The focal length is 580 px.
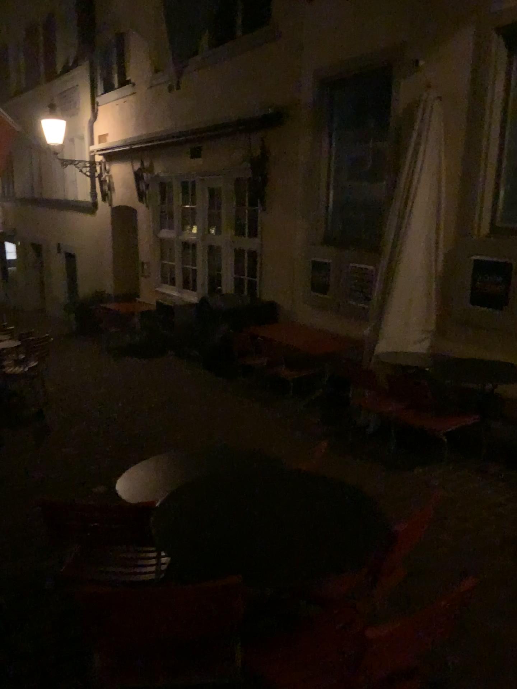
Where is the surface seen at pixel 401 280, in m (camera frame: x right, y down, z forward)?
(1.24, -0.49, 4.94)

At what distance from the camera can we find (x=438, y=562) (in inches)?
119

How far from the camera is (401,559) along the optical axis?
1.96 m

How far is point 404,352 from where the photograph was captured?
5.00 meters

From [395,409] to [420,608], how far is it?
5.84ft

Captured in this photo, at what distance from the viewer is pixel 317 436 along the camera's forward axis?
16.1 feet

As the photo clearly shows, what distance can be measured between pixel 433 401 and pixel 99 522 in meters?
3.23

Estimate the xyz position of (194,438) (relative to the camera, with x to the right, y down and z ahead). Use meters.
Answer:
(-0.55, 0.88, 4.99)

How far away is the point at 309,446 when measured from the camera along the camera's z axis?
4676 mm

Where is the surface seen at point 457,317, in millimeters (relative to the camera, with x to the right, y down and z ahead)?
(1702, -164, 4887)

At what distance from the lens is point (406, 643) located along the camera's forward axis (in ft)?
4.75

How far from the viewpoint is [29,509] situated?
11.8 feet

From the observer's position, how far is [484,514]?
3467 millimetres

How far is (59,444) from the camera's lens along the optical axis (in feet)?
16.1
